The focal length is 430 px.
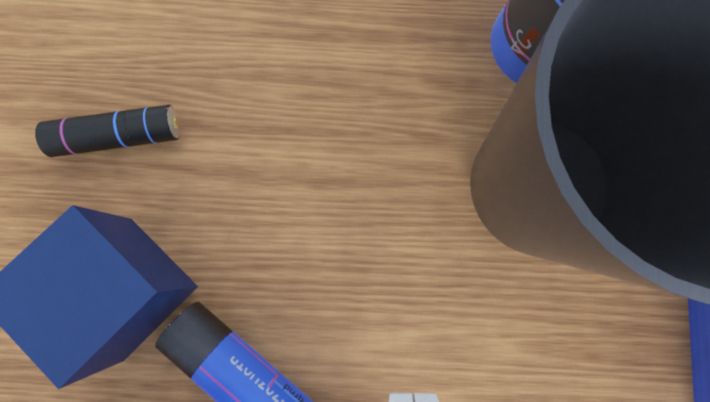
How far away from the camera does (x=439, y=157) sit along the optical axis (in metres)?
0.183

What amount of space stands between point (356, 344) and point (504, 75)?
5.13 inches

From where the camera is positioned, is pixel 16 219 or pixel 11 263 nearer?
pixel 11 263

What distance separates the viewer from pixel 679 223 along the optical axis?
5.48 inches

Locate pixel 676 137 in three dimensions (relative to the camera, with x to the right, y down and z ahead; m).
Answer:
(0.109, -0.021, 0.147)

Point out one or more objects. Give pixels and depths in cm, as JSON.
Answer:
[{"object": "battery", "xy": [223, 360], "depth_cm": 14.9}, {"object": "cup", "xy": [609, 146], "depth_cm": 17.4}, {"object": "block", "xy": [88, 294], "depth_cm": 13.3}]

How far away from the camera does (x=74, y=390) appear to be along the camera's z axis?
16.5 centimetres

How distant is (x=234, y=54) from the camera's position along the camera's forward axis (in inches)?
7.38

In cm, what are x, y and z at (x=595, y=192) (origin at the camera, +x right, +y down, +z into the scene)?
(9.9, -0.4, 17.9)

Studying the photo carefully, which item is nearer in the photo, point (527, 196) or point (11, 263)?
point (527, 196)

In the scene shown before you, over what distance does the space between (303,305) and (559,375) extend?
4.13 inches

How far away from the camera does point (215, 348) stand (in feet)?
0.492

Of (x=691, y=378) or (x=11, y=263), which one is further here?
(x=691, y=378)

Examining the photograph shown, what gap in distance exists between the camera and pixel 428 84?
0.617 ft

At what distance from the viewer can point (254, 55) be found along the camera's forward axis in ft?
0.616

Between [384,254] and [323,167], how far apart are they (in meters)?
0.044

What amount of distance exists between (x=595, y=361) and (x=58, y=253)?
0.648 ft

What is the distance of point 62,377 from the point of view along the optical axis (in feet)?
0.424
